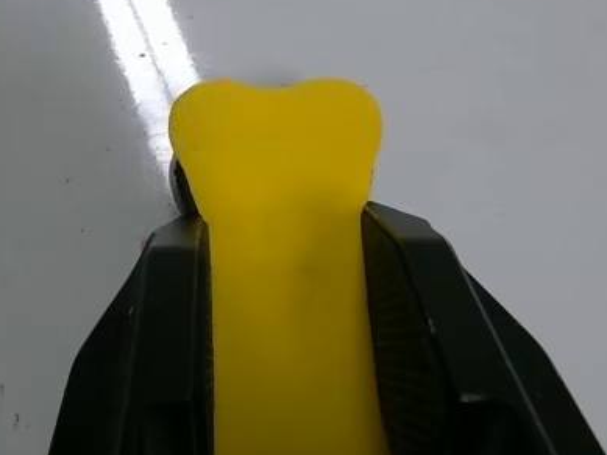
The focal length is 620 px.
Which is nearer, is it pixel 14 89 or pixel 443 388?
pixel 443 388

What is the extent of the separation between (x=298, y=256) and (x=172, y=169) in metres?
0.037

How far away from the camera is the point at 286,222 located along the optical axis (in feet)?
0.307

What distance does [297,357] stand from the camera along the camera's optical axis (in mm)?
89

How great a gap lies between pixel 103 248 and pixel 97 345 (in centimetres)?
4.6

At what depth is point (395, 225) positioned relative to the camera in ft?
0.294

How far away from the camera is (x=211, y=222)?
9.2 centimetres

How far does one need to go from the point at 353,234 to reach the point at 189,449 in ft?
0.142

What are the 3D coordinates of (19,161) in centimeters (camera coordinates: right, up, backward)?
(-5.3, 1.2, -10.8)

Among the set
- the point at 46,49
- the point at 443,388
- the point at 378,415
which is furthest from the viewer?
the point at 46,49

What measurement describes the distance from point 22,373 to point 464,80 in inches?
4.12

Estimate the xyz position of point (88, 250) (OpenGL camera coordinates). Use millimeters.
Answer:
(-39, -4, -110)

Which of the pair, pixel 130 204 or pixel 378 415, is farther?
pixel 130 204

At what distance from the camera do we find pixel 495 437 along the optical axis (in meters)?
0.066

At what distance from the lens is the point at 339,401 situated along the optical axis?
8.8cm

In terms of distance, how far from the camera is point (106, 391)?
62 millimetres

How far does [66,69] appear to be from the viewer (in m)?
0.113

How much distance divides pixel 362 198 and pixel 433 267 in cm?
2.1

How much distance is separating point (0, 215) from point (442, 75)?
9.3 centimetres

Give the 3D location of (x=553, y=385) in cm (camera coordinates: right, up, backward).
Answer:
(2.5, -1.6, -6.8)

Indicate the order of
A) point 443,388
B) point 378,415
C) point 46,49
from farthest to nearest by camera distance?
point 46,49, point 378,415, point 443,388

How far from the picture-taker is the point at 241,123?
9.6cm

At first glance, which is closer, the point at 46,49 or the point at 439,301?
the point at 439,301
